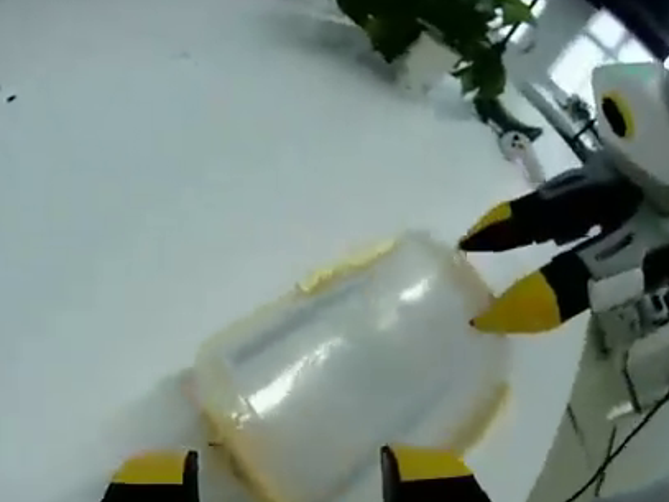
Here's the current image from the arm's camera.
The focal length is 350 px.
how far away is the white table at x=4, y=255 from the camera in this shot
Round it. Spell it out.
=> fifteen centimetres
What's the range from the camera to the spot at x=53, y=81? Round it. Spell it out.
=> twenty-four centimetres
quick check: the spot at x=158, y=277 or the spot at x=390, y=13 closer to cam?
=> the spot at x=158, y=277
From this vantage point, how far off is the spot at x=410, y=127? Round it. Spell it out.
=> forty-seven centimetres
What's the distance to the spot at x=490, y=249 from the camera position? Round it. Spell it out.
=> twenty-two centimetres
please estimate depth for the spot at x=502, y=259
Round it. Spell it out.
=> forty centimetres
